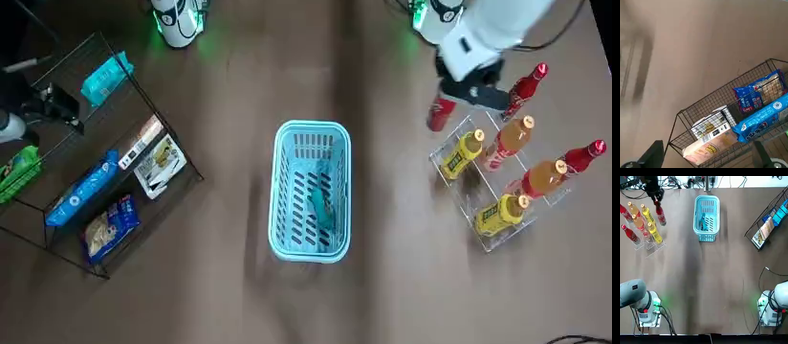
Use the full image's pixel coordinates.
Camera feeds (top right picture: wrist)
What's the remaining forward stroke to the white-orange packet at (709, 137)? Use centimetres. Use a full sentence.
Along where the gripper points, the separation between its tips and the white-orange packet at (709, 137) is 25.2 centimeters.
